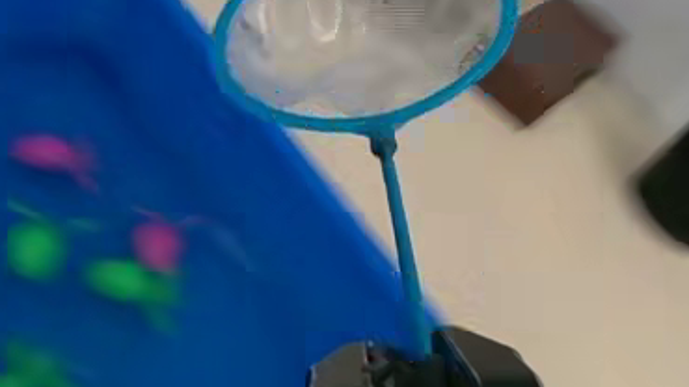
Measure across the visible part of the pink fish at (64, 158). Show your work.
Actual size ~ 3.2 cm
Endpoints: (18, 139), (92, 169)
Size in the image = sqrt((92 - 18)**2 + (169 - 139)**2) = 80 px
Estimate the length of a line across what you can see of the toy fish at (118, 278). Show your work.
Actual size ~ 3.5 cm
Endpoints: (90, 264), (170, 304)
Size in the image = sqrt((170 - 90)**2 + (304 - 264)**2) = 89 px
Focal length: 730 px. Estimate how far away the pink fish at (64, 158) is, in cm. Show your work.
Depth = focal length * actual size / size in the image = 730 * 3.2 / 80 = 29.2 cm
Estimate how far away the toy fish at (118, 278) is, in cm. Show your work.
Depth = focal length * actual size / size in the image = 730 * 3.5 / 89 = 28.7 cm
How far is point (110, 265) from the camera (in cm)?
28.8
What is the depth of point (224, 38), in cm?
18.3
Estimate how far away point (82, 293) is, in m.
0.278
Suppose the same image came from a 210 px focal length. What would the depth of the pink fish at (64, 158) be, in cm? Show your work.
Depth = focal length * actual size / size in the image = 210 * 3.2 / 80 = 8.4 cm
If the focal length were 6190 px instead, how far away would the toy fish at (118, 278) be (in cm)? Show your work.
Depth = focal length * actual size / size in the image = 6190 * 3.5 / 89 = 243.4 cm
